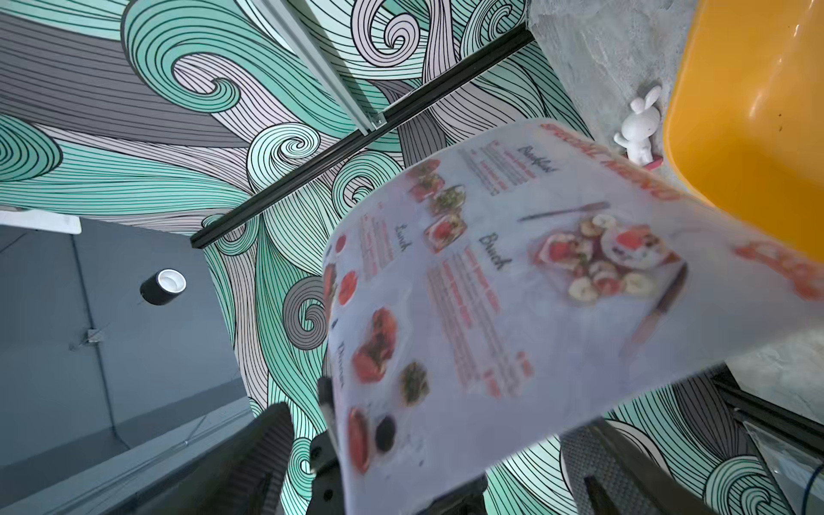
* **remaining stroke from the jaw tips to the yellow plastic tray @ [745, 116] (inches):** 9
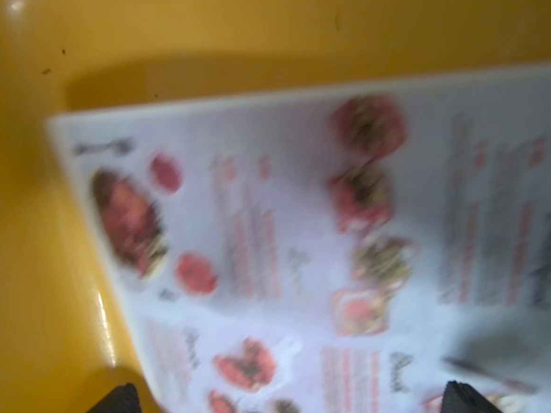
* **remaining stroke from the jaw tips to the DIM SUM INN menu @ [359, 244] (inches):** 1
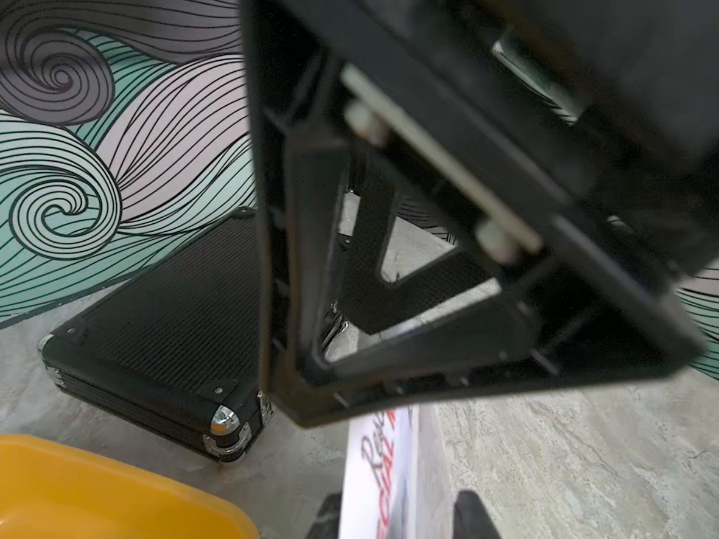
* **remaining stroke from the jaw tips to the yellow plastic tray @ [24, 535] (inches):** 5
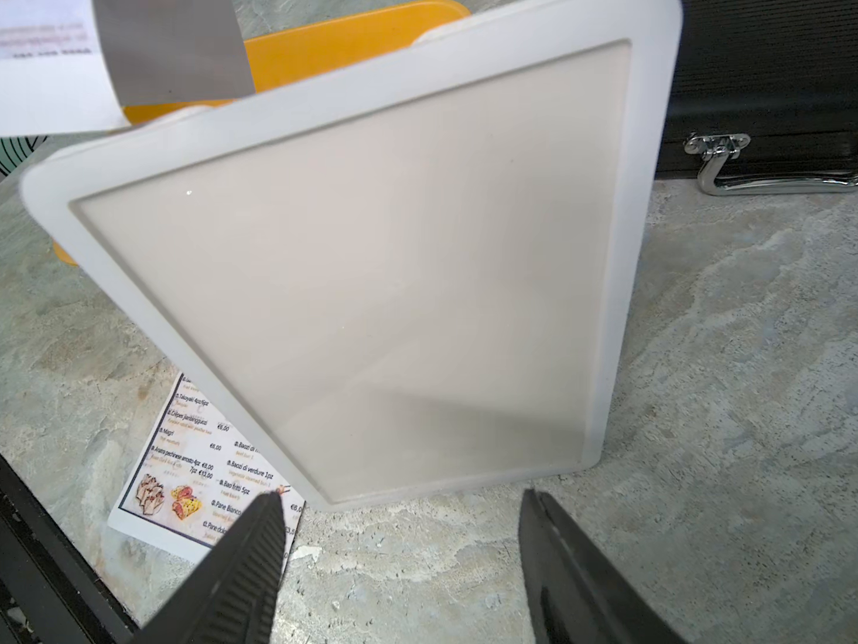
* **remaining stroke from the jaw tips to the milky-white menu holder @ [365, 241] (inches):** 2
